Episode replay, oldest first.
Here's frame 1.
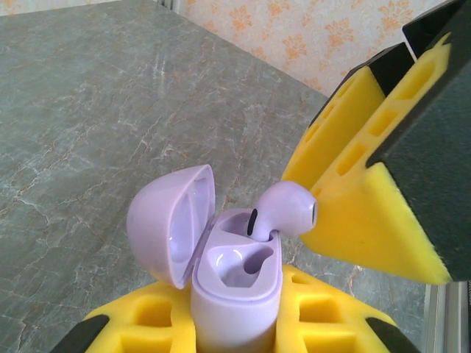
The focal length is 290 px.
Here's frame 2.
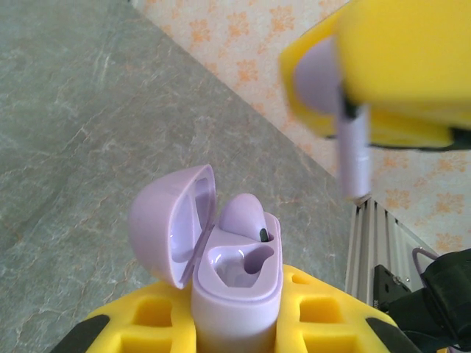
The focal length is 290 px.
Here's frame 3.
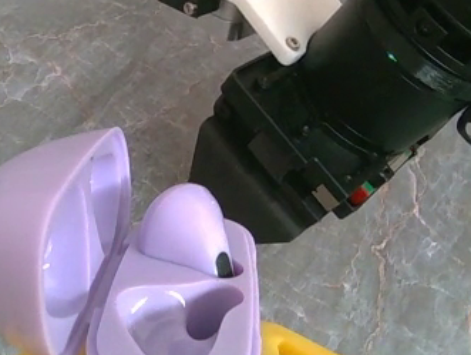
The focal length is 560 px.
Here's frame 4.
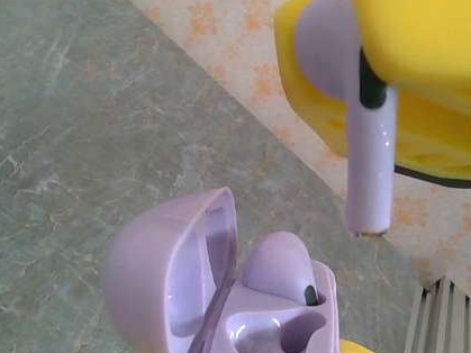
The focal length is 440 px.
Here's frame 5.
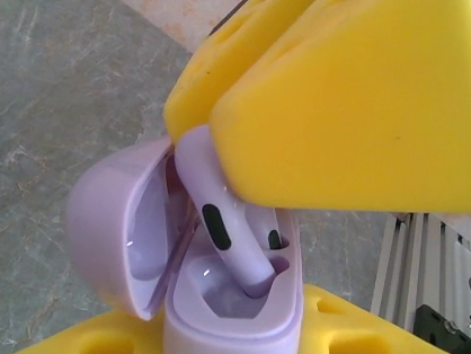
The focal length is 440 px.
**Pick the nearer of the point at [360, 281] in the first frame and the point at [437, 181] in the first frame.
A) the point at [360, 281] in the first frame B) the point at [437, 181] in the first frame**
B

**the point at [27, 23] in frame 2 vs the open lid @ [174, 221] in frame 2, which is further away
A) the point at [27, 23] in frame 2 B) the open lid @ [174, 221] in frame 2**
A

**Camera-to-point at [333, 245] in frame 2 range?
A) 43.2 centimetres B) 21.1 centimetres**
A

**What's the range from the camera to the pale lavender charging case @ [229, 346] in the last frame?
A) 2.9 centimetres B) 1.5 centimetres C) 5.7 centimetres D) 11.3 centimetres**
C

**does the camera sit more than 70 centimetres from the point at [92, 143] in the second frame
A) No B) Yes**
A

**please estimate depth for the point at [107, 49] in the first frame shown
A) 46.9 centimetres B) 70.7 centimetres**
A

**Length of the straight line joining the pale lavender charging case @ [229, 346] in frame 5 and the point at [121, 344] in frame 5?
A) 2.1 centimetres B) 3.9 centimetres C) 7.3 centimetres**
A

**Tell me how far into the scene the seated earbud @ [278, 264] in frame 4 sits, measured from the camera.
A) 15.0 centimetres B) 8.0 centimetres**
B

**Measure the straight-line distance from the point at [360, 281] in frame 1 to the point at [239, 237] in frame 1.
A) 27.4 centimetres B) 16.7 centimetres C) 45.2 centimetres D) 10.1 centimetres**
A

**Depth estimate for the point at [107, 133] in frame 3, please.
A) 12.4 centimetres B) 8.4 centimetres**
B

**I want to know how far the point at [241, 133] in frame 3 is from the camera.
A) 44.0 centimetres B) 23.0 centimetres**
B

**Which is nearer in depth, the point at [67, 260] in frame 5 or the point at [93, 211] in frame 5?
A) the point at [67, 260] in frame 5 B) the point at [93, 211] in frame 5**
B

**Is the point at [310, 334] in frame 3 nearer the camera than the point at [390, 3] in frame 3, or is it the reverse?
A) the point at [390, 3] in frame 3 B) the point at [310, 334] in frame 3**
A

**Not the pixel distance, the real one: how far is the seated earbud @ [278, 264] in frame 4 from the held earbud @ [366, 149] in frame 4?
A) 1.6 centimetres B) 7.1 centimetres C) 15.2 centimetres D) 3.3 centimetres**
D

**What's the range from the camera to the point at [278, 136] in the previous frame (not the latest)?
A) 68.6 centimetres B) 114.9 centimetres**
A

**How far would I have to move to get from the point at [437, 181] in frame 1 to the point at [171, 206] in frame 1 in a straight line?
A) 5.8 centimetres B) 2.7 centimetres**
A

